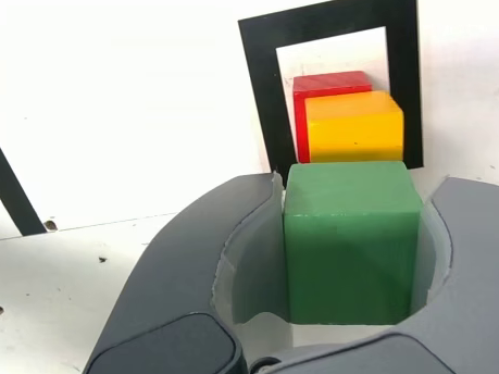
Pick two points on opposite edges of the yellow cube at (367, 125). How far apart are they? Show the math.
Real size ≈ 3.9 cm
Opposite edges: (308, 127), (403, 125)
Size in the image = √((403 - 308)² + (127 - 125)²) = 95 px
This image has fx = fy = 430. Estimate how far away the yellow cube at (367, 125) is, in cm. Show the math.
Depth = focal length · real size / size in the image = 430 · 3.9 / 95 = 17.7 cm
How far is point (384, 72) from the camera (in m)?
0.245
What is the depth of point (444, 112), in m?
0.255
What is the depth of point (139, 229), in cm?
30.2
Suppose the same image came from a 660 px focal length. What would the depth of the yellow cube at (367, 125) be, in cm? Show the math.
Depth = focal length · real size / size in the image = 660 · 3.9 / 95 = 27.1 cm
